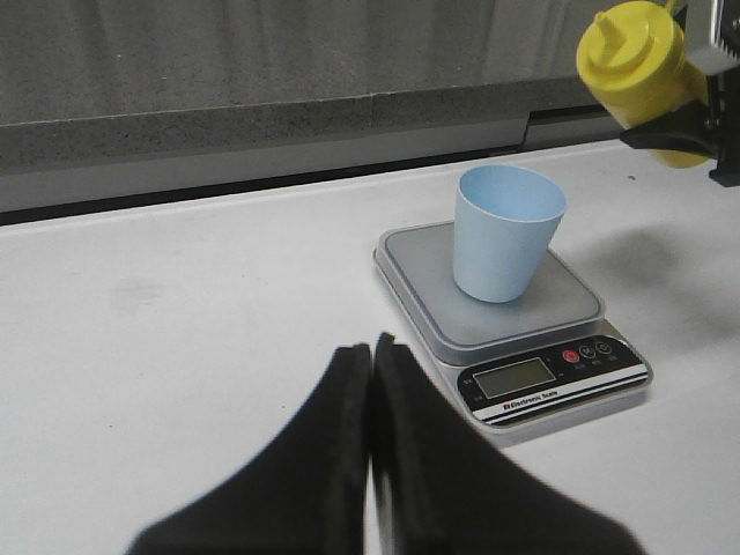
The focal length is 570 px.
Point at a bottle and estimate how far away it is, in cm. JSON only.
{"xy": [633, 66], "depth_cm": 34.2}
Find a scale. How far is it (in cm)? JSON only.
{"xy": [535, 364], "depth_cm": 39.7}
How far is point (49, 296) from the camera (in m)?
0.45
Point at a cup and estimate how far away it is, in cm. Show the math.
Pixel: (510, 207)
Endpoints: (466, 292), (524, 169)
Size in pixels = √((524 - 466)² + (292 - 169)²) = 136 px
Real size ≈ 10.1 cm
Distance = focal length × real size / size in pixels = 570 × 10.1 / 136 = 42.3 cm
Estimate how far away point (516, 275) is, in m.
0.40
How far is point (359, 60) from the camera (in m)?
0.66
